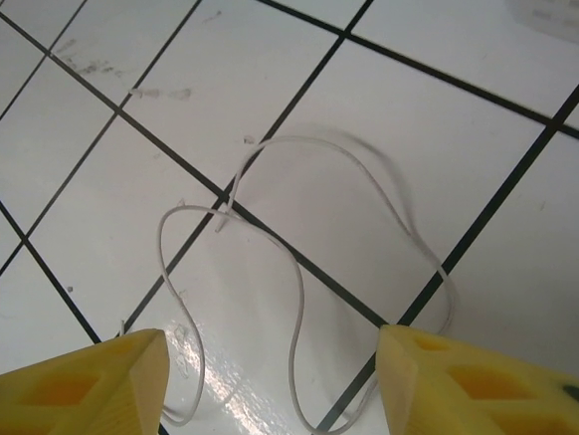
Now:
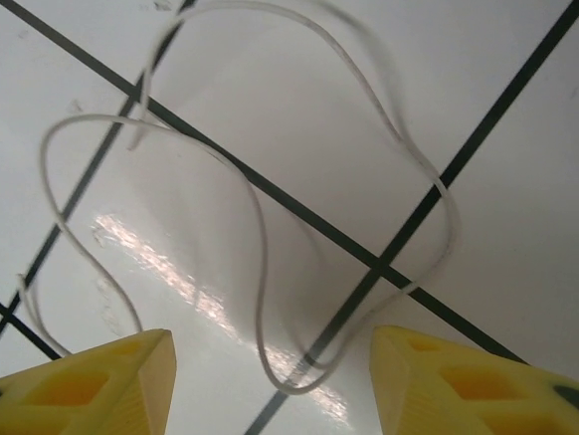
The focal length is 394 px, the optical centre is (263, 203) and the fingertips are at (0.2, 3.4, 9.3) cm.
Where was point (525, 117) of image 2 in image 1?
[506, 223]
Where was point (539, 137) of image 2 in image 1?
[518, 238]
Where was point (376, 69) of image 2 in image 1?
[393, 185]
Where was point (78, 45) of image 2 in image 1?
[190, 163]
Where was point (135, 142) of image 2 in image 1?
[220, 227]
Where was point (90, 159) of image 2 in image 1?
[187, 237]
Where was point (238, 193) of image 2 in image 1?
[286, 268]
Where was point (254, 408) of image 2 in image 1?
out of view
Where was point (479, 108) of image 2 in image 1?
[470, 215]
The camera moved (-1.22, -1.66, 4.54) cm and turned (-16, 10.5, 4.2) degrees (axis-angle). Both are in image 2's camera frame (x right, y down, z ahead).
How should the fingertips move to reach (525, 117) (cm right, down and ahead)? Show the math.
Same point in image 1: (506, 223)
Lens distortion: small
Without the rotation = (506, 223) rotated by (16, -10.5, -4.2) degrees = (418, 100)
Disparity in x = 418 - 525 = -107 px
Pixels from centre = 418 - 263 = 155 px
Depth = (focal length * move right - pixels from centre * move ahead) / disparity = (394 * (-1.22) - 155 * 4.54) / (-107) = (-480.68 - 703.7) / (-107) = -1184.38 / (-107) = 11.1 cm
Right of the camera = (x - centre x) * depth / focal length = (525 - 263) * 11.1 / 394 = 7.4 cm
Down from the camera = (y - centre y) * depth / focal length = (117 - 203) * 11.1 / 394 = -2.4 cm
From the fingertips = (right, down, depth) - fingertips = (7.4, -2.4, 11.1) - (0.2, 3.4, 9.3) = (7.2, -5.8, 1.8) cm
Between the fingers? no
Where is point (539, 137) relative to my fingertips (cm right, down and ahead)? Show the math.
Same point in image 1: (518, 238)
Lens distortion: small
Without the rotation = (518, 238) rotated by (16, -10.5, -4.2) degrees = (427, 114)
Disparity in x = 427 - 539 = -112 px
Pixels from centre = 427 - 263 = 164 px
Depth = (focal length * move right - pixels from centre * move ahead) / disparity = (394 * (-1.22) - 164 * 4.54) / (-112) = (-480.68 - 744.56) / (-112) = -1225.24 / (-112) = 10.9 cm
Right of the camera = (x - centre x) * depth / focal length = (539 - 263) * 10.9 / 394 = 7.6 cm
Down from the camera = (y - centre y) * depth / focal length = (137 - 203) * 10.9 / 394 = -1.8 cm
From the fingertips = (right, down, depth) - fingertips = (7.6, -1.8, 10.9) - (0.2, 3.4, 9.3) = (7.4, -5.2, 1.6) cm
Between the fingers? no
